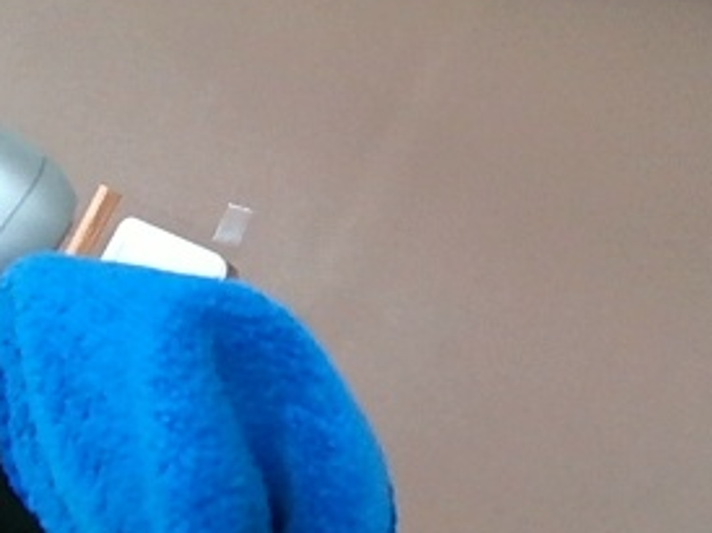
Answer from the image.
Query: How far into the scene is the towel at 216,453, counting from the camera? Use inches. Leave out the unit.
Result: 4.8
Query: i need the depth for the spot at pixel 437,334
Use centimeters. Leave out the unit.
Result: 61.1
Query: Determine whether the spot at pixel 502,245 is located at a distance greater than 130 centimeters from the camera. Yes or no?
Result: no
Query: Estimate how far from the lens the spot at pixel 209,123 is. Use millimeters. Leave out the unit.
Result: 758
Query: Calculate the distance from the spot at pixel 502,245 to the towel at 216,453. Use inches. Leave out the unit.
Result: 19.9
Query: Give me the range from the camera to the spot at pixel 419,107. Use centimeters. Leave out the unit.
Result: 68.1
